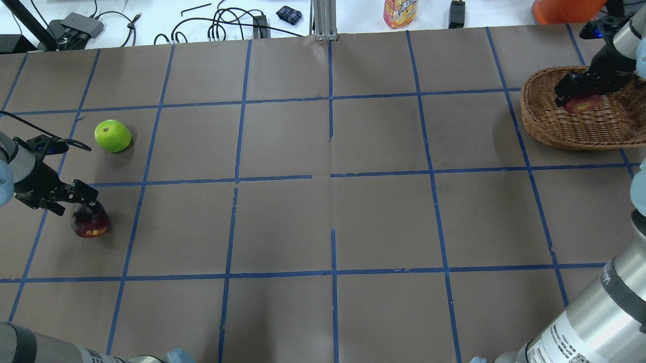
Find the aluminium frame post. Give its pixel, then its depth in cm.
(325, 11), 97.5 cm
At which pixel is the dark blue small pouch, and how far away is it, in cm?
(291, 15), 120.4 cm
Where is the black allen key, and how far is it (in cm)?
(204, 5), 128.2 cm
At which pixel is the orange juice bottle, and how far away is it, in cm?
(396, 13), 116.0 cm
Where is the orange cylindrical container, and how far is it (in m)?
(544, 11), 1.106 m
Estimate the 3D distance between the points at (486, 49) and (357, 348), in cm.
88.3
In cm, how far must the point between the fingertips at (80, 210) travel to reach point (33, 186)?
15.1
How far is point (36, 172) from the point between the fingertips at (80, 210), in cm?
15.2
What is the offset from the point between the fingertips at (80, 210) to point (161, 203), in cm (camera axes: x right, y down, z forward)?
16.3, -1.3, 5.5
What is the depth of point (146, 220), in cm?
86.4
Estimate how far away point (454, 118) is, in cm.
93.8
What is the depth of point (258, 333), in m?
0.743
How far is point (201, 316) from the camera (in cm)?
76.5
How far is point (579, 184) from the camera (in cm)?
83.6
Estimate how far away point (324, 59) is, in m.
1.038
